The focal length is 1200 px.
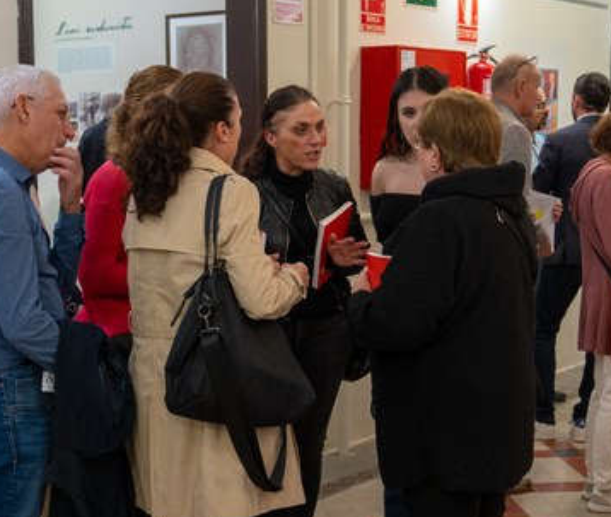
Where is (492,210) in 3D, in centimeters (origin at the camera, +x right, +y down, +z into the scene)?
(42, -11, 276)

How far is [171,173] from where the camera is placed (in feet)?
8.55

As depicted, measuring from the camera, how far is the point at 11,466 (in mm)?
2691

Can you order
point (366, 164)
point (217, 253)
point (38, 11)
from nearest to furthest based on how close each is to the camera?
1. point (217, 253)
2. point (366, 164)
3. point (38, 11)

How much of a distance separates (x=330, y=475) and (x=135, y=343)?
2.66 metres

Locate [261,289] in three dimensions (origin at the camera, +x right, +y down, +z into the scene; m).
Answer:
(-0.09, 0.07, 2.57)

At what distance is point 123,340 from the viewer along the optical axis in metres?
2.72

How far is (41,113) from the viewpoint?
2725 mm

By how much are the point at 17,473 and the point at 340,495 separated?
2386 mm

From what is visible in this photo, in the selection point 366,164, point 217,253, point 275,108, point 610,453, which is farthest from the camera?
point 366,164

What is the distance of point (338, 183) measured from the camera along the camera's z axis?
11.4 feet

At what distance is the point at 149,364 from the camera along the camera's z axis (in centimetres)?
266

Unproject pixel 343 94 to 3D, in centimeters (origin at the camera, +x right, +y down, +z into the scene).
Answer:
(17, -75, 553)

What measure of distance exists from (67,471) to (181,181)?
693mm

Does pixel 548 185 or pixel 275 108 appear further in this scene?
pixel 548 185

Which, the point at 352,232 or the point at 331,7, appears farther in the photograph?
the point at 331,7

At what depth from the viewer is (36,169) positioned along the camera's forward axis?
278 cm

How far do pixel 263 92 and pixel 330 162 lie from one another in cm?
60

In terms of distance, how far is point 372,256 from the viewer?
301 centimetres

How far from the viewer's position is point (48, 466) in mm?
2699

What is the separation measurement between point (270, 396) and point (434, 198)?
23.3 inches

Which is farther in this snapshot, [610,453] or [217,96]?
[610,453]

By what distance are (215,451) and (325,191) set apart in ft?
3.36
